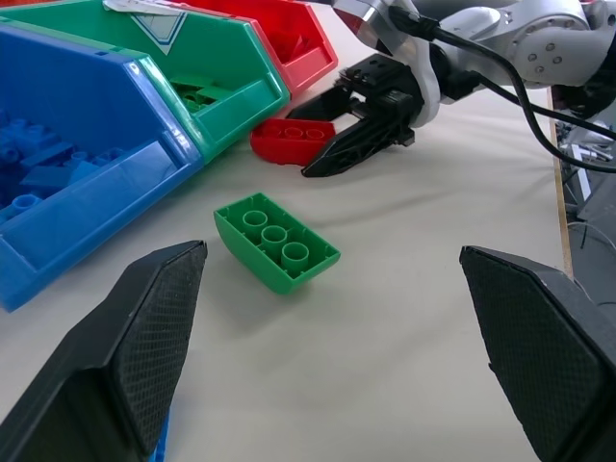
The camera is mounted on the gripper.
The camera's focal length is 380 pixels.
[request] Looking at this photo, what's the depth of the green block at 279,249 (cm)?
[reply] 18.4 centimeters
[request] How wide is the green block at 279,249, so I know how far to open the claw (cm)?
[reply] 3.4 centimeters
